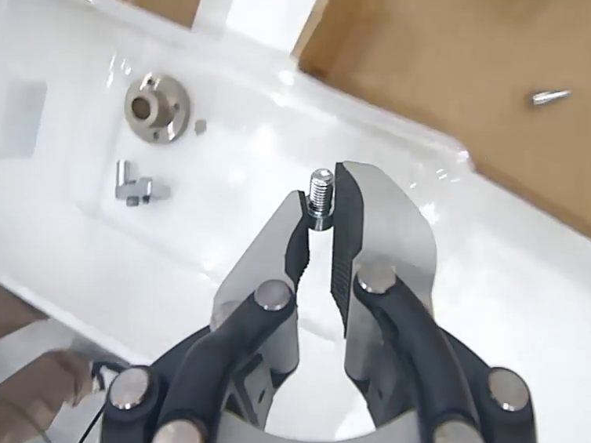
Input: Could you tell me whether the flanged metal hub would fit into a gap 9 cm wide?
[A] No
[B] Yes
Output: [B] Yes
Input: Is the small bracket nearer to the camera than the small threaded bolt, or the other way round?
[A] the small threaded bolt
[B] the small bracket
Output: [A] the small threaded bolt
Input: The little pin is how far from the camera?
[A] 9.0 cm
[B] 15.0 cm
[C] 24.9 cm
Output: [C] 24.9 cm
